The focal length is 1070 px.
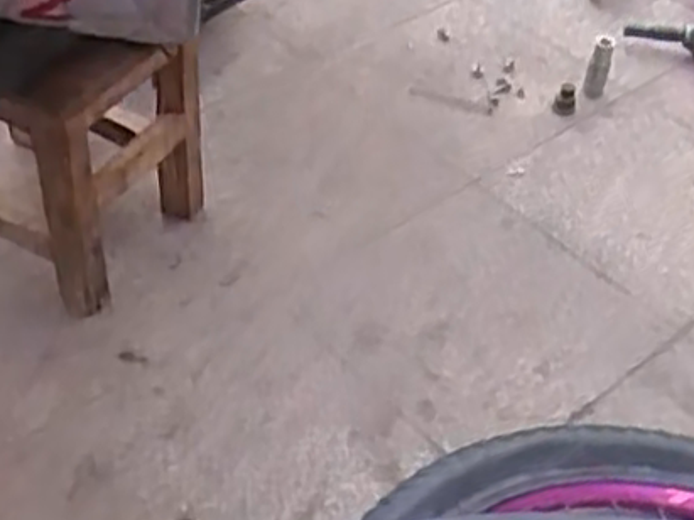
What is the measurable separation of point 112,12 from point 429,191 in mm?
572

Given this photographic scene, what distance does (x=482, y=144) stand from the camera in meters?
1.33

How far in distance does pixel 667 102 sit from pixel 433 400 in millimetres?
621

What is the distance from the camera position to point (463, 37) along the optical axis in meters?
1.51

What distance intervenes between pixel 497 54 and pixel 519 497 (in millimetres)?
802

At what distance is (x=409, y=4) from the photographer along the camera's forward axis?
1.57 m

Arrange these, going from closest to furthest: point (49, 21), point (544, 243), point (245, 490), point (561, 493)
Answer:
1. point (49, 21)
2. point (561, 493)
3. point (245, 490)
4. point (544, 243)

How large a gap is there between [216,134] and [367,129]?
18.6cm

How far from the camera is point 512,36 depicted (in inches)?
60.10

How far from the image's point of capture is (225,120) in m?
1.35

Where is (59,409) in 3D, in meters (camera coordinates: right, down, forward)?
(-0.265, 0.138, 1.001)

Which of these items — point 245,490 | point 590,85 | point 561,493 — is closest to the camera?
point 561,493

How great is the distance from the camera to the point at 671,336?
1107mm

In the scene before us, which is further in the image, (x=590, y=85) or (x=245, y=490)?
(x=590, y=85)

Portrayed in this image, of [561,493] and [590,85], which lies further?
[590,85]

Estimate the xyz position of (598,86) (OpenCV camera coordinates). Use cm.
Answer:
(33.7, -23.1, 142.4)

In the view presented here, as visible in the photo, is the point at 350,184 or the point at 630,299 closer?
the point at 630,299

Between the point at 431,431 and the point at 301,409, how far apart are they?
126 mm

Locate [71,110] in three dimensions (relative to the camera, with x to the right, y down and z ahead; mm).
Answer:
(-234, -127, 916)

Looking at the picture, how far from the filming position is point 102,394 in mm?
1016

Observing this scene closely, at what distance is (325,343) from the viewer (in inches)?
42.18

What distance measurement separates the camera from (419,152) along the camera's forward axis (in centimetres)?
130.0

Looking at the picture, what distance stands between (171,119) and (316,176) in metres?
0.23
